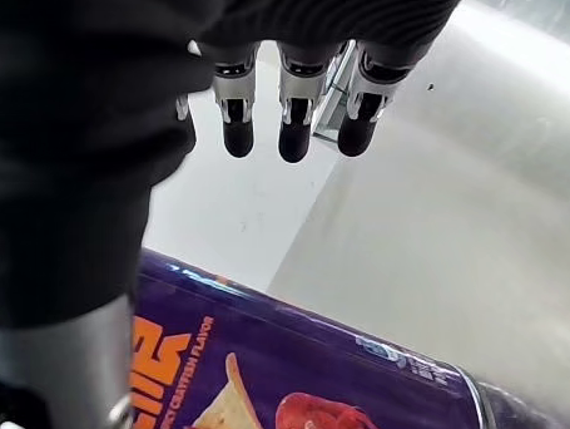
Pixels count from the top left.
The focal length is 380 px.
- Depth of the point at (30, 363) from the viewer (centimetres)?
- That's 5.8 cm.
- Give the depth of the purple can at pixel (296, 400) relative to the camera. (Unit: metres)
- The camera is 0.119 m from the purple can at pixel (296, 400).
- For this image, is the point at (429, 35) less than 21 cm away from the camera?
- Yes.
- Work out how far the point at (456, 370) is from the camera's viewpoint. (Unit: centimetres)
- I'd estimate 15.3 cm.
